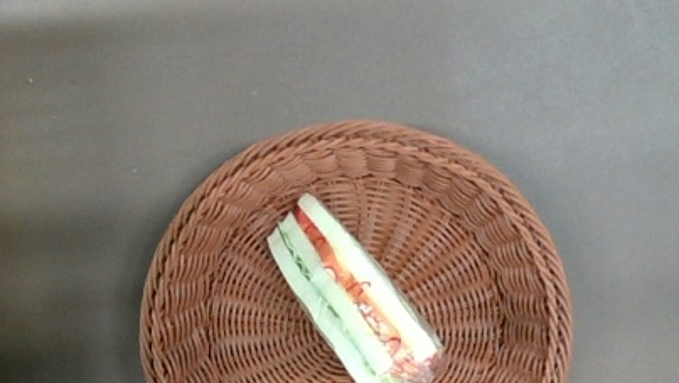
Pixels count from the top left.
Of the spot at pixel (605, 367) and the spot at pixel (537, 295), the spot at pixel (537, 295) is higher.
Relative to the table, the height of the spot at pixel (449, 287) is 16 millimetres.
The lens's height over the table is 480 millimetres.
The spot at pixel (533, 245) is 60 millimetres above the table.
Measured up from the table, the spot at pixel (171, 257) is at 57 millimetres.
